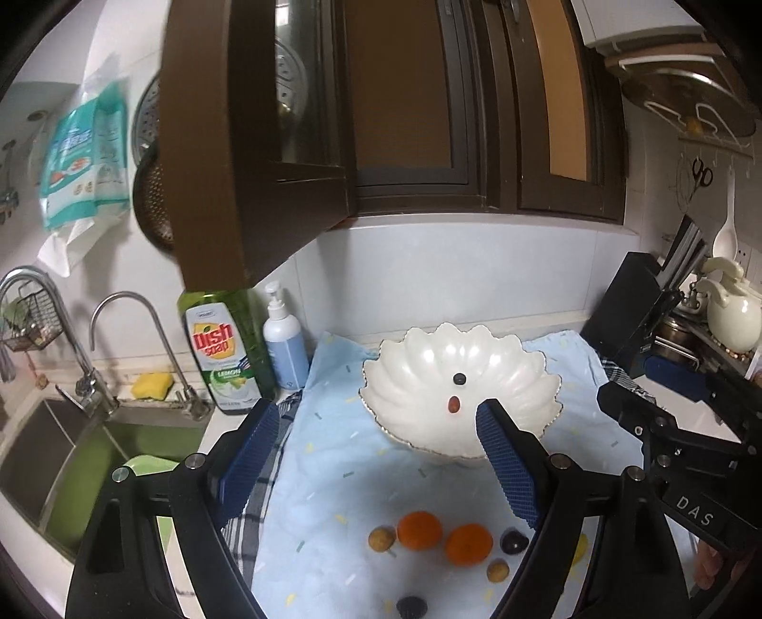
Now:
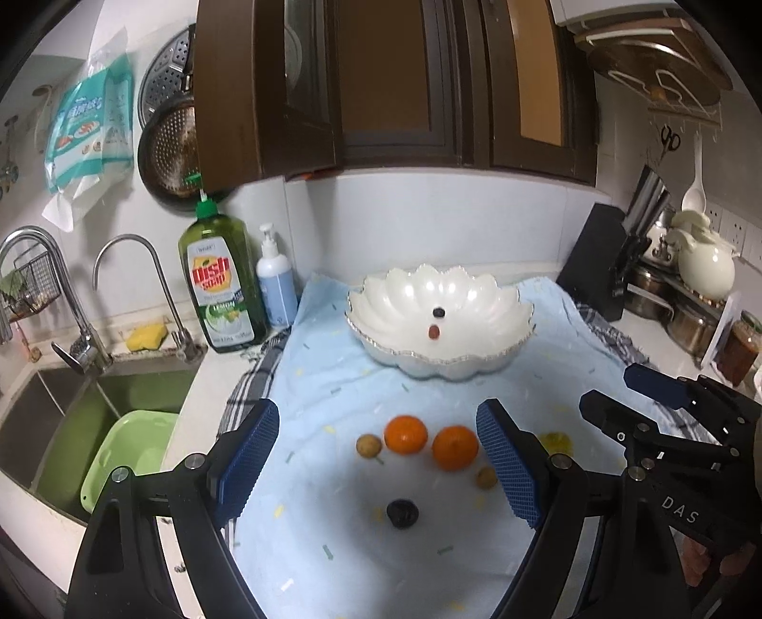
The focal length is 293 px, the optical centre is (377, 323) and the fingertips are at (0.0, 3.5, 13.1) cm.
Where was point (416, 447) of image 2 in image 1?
[429, 544]
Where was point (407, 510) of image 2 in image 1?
[416, 607]
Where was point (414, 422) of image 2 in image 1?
[428, 519]
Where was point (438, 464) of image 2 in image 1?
[451, 560]
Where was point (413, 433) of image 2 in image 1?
[427, 529]
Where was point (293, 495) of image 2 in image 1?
[304, 584]
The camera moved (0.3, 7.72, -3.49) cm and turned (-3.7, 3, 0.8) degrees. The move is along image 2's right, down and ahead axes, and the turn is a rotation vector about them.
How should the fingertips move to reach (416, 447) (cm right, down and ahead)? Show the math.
Match in image 1: (429, 544)
Lens distortion: too large to triangulate
Estimated depth ≈ 27.5 cm
Right of the camera ≈ 3.9 cm
Down from the camera ≈ 12.5 cm
Offset = (right, down, depth) − fingertips = (3.9, 12.5, 27.5) − (0.0, 3.5, 13.1) = (3.9, 9.0, 14.4) cm
Between the fingers? no
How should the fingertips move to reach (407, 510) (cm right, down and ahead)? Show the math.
Match in image 1: (416, 607)
Lens distortion: too large to triangulate
Estimated depth ≈ 21.5 cm
Right of the camera ≈ 2.6 cm
Down from the camera ≈ 16.1 cm
Offset = (right, down, depth) − fingertips = (2.6, 16.1, 21.5) − (0.0, 3.5, 13.1) = (2.6, 12.6, 8.4) cm
Between the fingers? no
